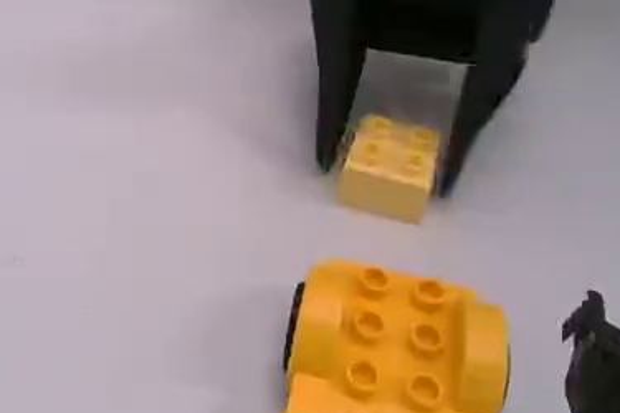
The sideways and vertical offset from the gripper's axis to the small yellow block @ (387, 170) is 4.9 cm to the right and 4.6 cm down.
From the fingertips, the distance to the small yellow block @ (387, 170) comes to 14.9 cm.
